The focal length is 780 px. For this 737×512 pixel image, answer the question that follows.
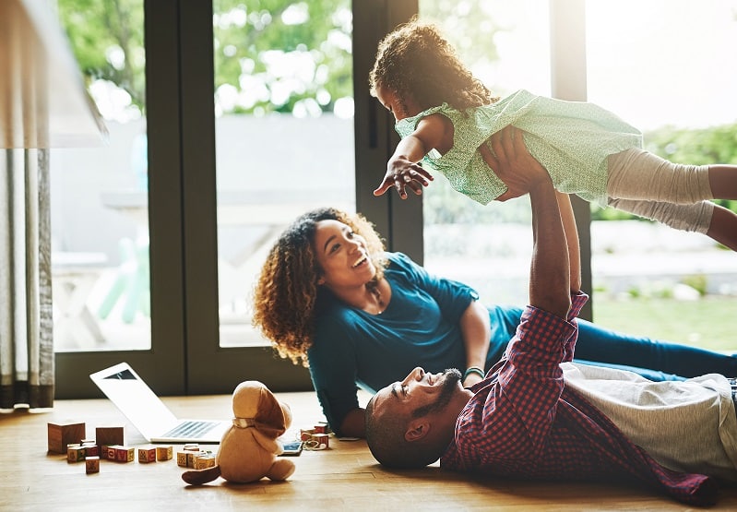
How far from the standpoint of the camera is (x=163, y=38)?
9.96ft

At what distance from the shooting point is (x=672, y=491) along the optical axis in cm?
153

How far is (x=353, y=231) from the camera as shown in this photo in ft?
8.26

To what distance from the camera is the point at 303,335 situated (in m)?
2.30

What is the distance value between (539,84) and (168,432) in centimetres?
206

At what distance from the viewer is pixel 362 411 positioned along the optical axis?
7.30 feet

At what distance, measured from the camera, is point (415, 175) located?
1.49 m

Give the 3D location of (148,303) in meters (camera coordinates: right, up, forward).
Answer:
(-0.88, -0.19, 3.12)

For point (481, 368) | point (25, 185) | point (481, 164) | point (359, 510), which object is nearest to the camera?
point (359, 510)

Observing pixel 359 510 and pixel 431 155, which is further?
pixel 431 155

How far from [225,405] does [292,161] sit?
1029 mm

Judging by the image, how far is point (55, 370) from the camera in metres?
3.03

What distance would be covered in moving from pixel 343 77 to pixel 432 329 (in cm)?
126

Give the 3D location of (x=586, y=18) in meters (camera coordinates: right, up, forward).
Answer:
(0.91, 0.99, 3.23)

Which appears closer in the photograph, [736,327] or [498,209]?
[498,209]

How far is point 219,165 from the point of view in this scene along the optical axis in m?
3.13

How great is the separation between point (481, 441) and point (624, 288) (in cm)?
297

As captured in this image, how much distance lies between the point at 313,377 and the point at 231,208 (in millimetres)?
1094

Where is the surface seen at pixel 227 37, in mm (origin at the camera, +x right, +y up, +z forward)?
(-561, 869, 3094)

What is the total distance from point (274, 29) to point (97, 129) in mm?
1782

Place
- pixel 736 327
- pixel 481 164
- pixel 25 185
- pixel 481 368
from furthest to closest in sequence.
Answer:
pixel 736 327, pixel 25 185, pixel 481 368, pixel 481 164

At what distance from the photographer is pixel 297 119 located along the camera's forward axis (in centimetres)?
319

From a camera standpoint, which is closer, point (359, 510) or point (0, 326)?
point (359, 510)
